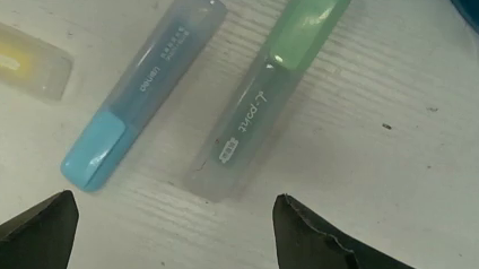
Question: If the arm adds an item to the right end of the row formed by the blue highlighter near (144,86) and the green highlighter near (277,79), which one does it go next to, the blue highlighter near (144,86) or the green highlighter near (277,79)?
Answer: The green highlighter

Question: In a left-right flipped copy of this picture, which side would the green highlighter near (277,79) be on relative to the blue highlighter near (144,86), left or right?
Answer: Left

